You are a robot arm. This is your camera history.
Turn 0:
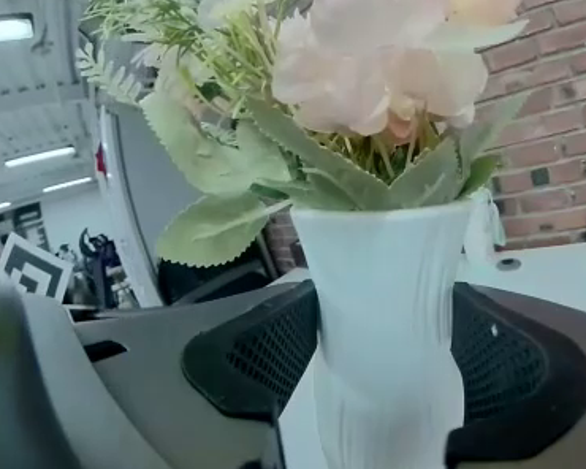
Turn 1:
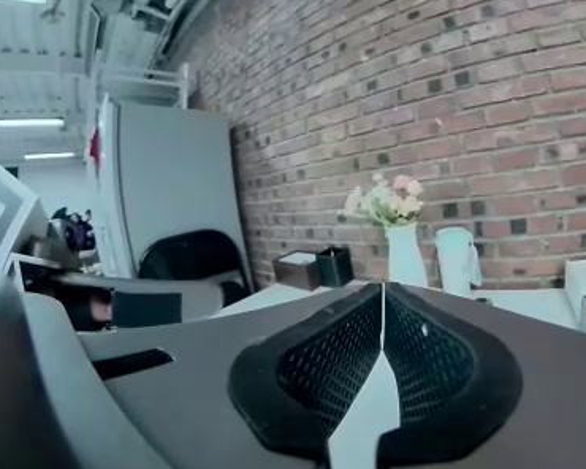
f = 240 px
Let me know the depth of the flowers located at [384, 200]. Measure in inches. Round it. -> Approximately 19 in.
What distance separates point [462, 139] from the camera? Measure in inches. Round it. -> Roughly 18 in.
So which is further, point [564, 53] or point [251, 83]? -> Point [251, 83], it's more distant.
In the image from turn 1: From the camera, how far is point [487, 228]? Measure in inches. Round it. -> 19 in, roughly.
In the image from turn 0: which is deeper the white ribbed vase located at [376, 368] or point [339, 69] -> The white ribbed vase located at [376, 368] is farther.
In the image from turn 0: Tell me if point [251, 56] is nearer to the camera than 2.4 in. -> No
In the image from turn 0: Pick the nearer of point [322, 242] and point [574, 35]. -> That's point [322, 242].
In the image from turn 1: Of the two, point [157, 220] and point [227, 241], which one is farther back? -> Point [227, 241], it's more distant.
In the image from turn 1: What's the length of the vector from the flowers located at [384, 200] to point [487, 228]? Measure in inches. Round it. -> 12 in or so.
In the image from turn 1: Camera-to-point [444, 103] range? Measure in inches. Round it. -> Estimated at 18 in.
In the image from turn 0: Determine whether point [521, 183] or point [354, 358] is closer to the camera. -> I'd say point [354, 358].
